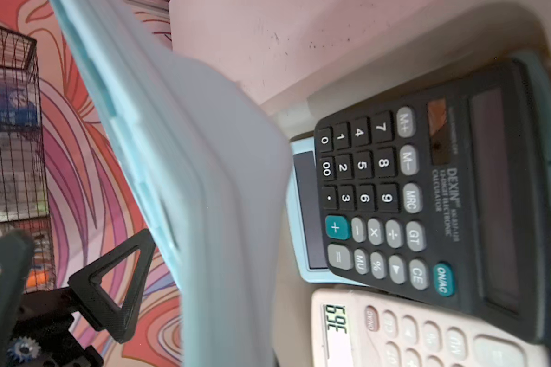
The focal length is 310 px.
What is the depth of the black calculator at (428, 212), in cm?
19.2
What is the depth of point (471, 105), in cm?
15.3
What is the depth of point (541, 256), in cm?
13.2
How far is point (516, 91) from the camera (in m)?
0.136
